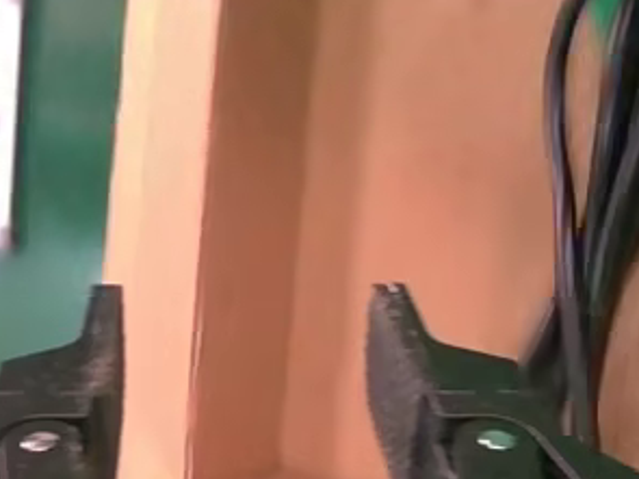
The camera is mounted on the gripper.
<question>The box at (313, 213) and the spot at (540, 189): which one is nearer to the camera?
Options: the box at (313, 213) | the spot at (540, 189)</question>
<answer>the spot at (540, 189)</answer>
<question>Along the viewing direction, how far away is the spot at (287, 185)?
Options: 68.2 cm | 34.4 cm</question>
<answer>34.4 cm</answer>
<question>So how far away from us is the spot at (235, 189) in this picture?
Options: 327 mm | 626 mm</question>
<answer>327 mm</answer>
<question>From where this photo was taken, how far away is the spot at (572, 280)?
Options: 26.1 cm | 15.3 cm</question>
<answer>26.1 cm</answer>
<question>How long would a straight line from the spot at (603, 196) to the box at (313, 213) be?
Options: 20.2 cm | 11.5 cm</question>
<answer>11.5 cm</answer>
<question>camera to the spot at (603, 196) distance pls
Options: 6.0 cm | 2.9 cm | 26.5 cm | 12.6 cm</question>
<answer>26.5 cm</answer>
